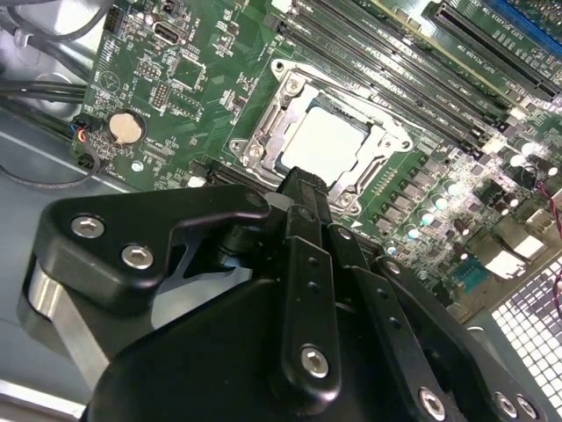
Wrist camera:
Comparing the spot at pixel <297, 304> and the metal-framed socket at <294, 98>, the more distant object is the metal-framed socket at <294, 98>.
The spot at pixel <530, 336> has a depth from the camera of 8.6 in.
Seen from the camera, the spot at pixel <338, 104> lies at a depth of 8.4 in.
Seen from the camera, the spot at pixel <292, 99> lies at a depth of 8.2 in.
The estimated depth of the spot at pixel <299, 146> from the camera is 8.7 in.
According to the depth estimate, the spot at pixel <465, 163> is 9.2 in from the camera.
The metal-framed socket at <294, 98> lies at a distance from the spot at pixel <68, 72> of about 5.9 in.
